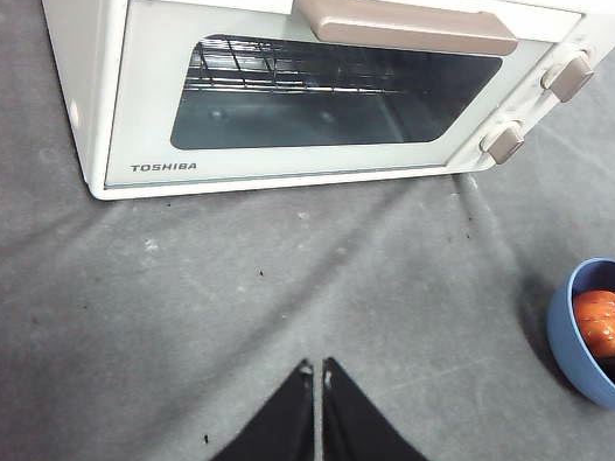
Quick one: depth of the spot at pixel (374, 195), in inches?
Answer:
Its depth is about 18.6 in.
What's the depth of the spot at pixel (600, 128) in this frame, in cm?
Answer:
Depth: 71.2 cm.
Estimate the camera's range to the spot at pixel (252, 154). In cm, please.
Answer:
36.0 cm, roughly.
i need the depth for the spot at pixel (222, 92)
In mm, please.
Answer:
It's roughly 437 mm from the lens.
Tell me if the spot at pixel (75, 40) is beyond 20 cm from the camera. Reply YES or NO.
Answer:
YES
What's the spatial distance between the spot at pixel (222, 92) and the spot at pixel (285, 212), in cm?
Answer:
I get 11.2 cm.
